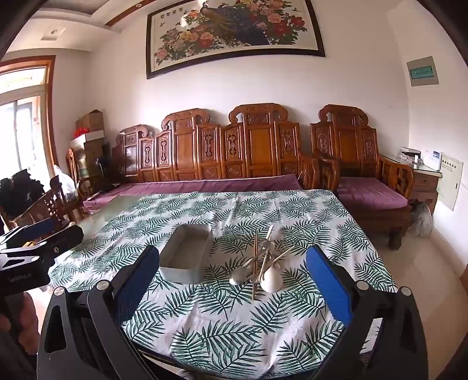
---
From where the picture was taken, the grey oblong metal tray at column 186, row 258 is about 0.51 metres away.
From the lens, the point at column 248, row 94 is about 1.43 metres away.
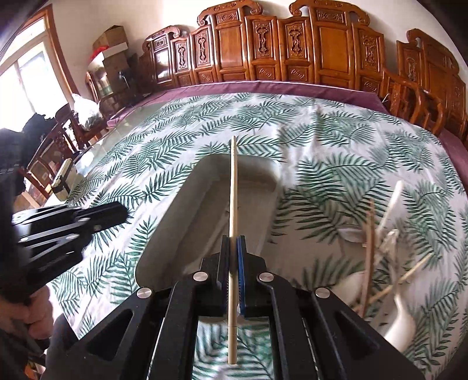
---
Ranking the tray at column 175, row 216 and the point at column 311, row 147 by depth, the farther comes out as the point at column 311, row 147.
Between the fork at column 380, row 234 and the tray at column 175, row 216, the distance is 0.28 metres.
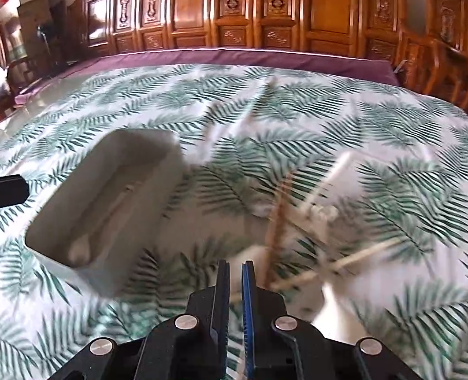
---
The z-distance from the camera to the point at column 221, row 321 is 0.08 metres.
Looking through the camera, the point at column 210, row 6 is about 1.14 metres away.
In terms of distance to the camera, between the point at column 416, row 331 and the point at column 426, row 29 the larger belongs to the point at column 426, row 29.
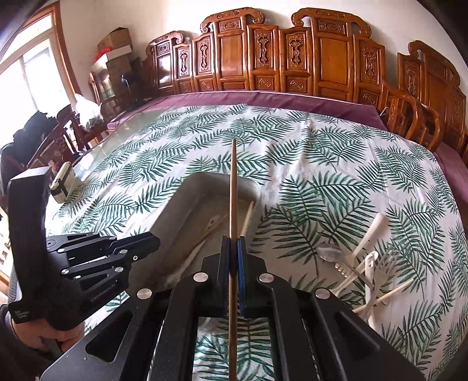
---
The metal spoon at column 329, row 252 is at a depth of 0.21 metres.
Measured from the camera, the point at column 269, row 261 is 0.22 metres away.
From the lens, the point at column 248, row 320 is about 0.18 metres away.
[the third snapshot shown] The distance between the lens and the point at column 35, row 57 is 1.30 metres.
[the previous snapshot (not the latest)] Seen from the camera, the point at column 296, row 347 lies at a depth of 0.07 metres.
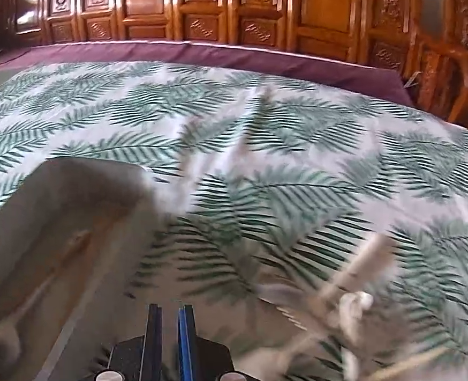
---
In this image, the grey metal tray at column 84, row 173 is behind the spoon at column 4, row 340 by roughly 0.10 metres.
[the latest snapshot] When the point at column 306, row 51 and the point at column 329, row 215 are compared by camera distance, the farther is the point at column 306, row 51.
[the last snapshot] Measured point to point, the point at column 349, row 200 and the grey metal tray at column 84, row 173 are 0.27 metres apart.
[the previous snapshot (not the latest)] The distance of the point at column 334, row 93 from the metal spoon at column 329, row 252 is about 1.09 metres.
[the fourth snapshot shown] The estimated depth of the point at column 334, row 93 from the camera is 0.86 metres.
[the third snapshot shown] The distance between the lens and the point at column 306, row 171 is 0.34 metres.
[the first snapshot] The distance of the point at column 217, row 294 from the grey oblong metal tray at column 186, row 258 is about 0.17 metres.
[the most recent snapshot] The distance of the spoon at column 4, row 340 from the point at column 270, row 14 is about 1.23 metres.
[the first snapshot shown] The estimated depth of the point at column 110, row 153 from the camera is 1.85 metres.
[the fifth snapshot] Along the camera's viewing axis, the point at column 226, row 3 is 1.12 metres out.
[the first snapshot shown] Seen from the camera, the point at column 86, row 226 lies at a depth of 0.72 metres.
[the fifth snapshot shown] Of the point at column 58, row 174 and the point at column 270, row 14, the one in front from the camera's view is the point at column 58, row 174.
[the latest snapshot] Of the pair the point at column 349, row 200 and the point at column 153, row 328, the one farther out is the point at column 349, row 200.
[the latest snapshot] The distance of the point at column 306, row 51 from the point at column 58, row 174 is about 1.07 metres.
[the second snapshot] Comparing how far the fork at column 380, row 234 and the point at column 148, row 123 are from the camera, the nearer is the fork at column 380, row 234.
